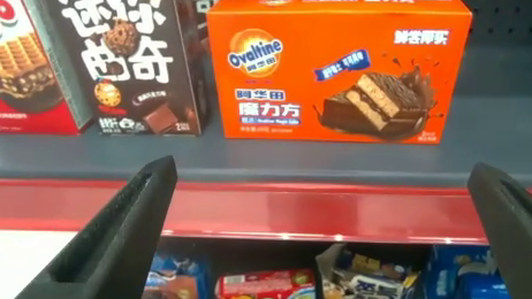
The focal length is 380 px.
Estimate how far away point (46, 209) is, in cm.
28.0
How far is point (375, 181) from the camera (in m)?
0.262
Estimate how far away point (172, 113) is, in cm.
28.9
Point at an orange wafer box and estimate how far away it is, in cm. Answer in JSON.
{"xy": [336, 64], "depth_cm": 26.4}
